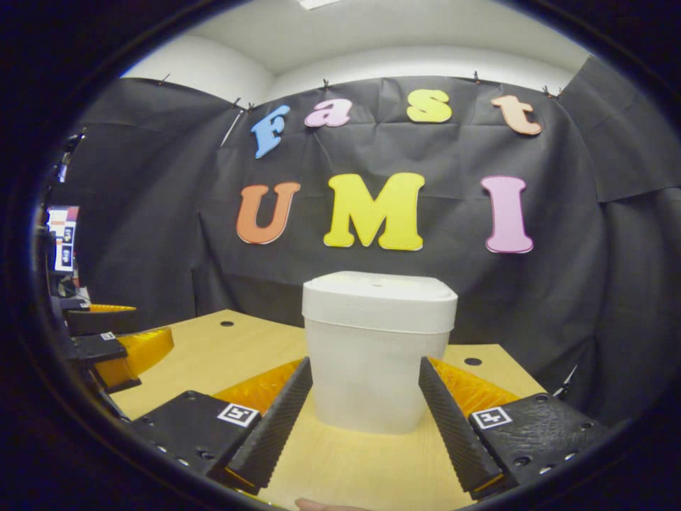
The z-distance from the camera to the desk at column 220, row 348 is 57.1 centimeters.
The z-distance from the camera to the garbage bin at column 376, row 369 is 25.8 centimeters.
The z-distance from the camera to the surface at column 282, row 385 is 10.8 centimeters.
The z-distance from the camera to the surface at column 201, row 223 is 100.0 centimeters.
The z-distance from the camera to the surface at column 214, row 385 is 37.7 centimeters.
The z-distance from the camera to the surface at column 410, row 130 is 74.8 centimeters.
